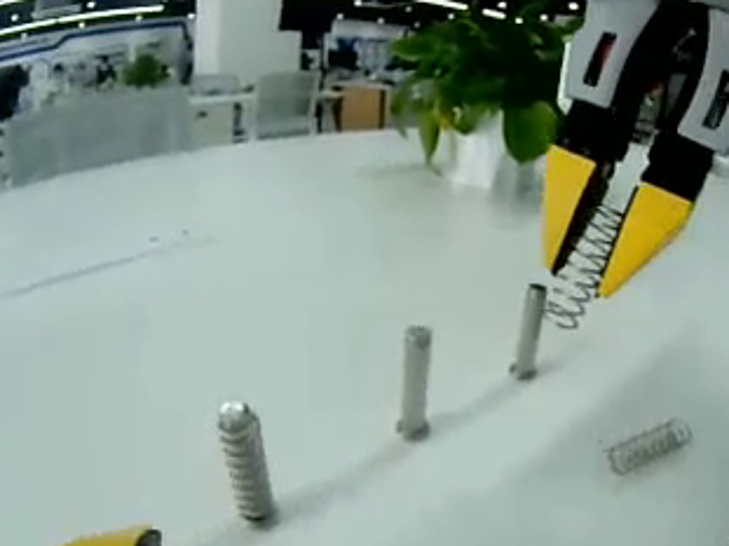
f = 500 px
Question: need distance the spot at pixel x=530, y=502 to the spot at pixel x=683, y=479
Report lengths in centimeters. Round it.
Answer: approximately 9 centimeters

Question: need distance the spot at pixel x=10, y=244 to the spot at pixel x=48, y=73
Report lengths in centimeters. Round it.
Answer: approximately 584 centimeters

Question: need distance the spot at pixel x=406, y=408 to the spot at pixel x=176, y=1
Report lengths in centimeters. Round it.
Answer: approximately 642 centimeters

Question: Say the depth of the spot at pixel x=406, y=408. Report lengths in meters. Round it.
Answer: approximately 0.23 meters

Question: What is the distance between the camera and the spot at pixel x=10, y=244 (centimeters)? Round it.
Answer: approximately 52 centimeters

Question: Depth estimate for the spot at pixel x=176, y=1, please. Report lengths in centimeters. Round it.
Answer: approximately 512 centimeters

